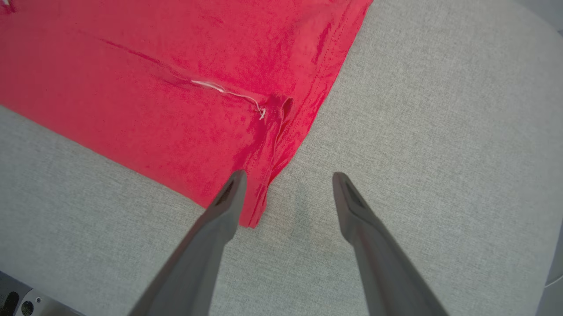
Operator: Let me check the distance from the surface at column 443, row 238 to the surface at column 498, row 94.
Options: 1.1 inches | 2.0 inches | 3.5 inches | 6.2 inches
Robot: 6.2 inches
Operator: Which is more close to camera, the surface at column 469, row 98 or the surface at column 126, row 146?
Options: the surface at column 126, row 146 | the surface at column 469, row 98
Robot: the surface at column 126, row 146
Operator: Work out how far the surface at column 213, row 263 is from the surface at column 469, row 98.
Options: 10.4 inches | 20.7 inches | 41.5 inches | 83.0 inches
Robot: 10.4 inches
